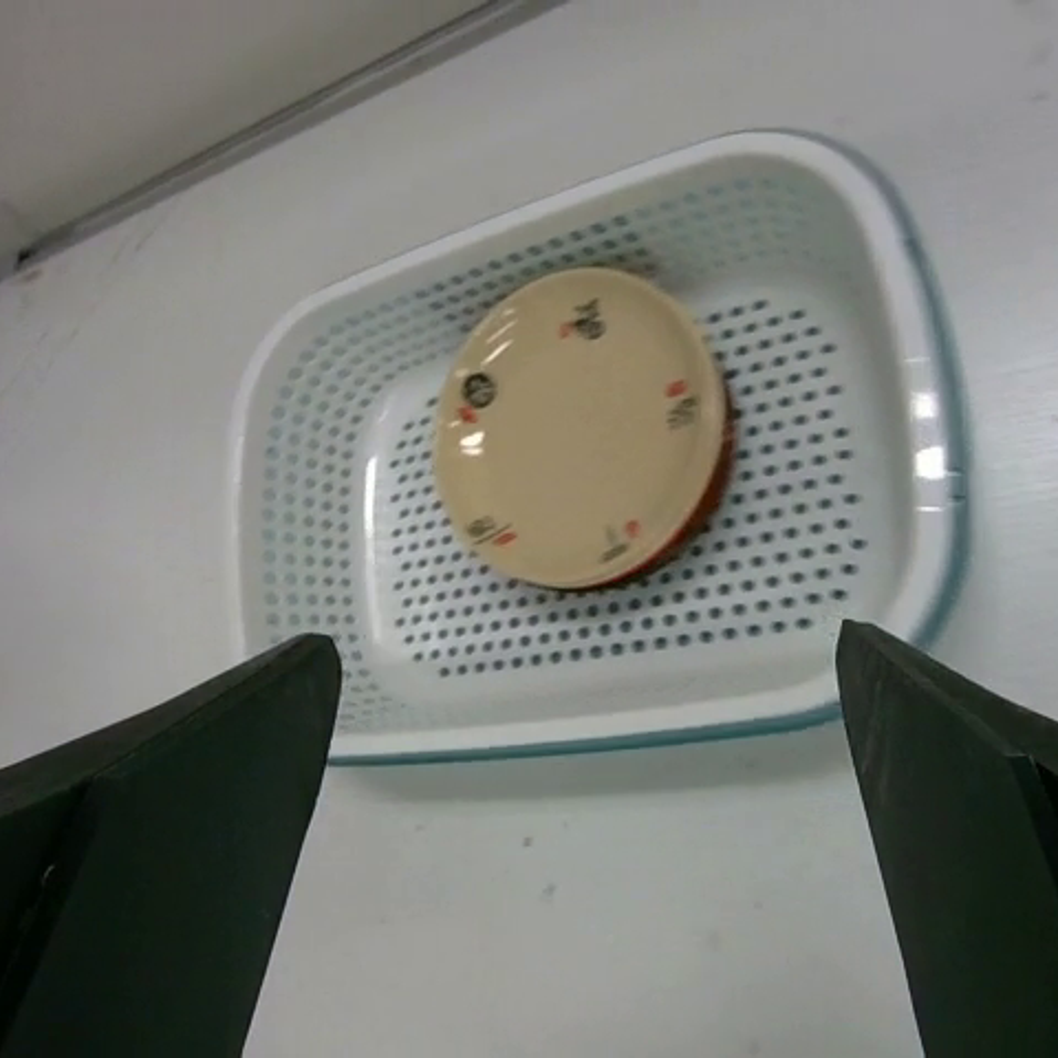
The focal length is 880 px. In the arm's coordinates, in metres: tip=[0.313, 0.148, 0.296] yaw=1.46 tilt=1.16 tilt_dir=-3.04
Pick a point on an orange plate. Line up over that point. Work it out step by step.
Orange plate: pixel (580, 413)
Going straight down, the gripper lands at: (879, 706)
Offset right in the image ≈ -0.120 m
Offset up in the image ≈ 0.142 m
Image right, in the arm's axes = (cos(yaw), sin(yaw)) = (cos(1.46), sin(1.46)) = (0.111, 0.994)
Image up, in the arm's axes = (-sin(yaw), cos(yaw)) = (-0.994, 0.111)
Move = offset right × image right + offset up × image up = -0.120 × (0.111, 0.994) + 0.142 × (-0.994, 0.111) = (-0.154, -0.104) m
New position = tip + move = (0.313, 0.148) + (-0.154, -0.104) = (0.159, 0.044) m
Distance to move = √((-0.154)² + (-0.104)²) = 0.186 m
Lined up before moving (within 0.02 m)? 0.186 ≥ 0.02, so no
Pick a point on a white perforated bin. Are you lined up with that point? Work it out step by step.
White perforated bin: pixel (768, 230)
Going straight down, the gripper lands at: (879, 706)
Offset right in the image ≈ -0.024 m
Offset up in the image ≈ 0.216 m
Image right, in the arm's axes = (cos(yaw), sin(yaw)) = (cos(1.46), sin(1.46)) = (0.111, 0.994)
Image up, in the arm's axes = (-sin(yaw), cos(yaw)) = (-0.994, 0.111)
Move = offset right × image right + offset up × image up = -0.024 × (0.111, 0.994) + 0.216 × (-0.994, 0.111) = (-0.217, 0.000) m
New position = tip + move = (0.313, 0.148) + (-0.217, 0.000) = (0.096, 0.148) m
Distance to move = √((-0.217)² + 0.000²) = 0.217 m
Lined up (within 0.02 m)? 0.217 ≥ 0.02, so no
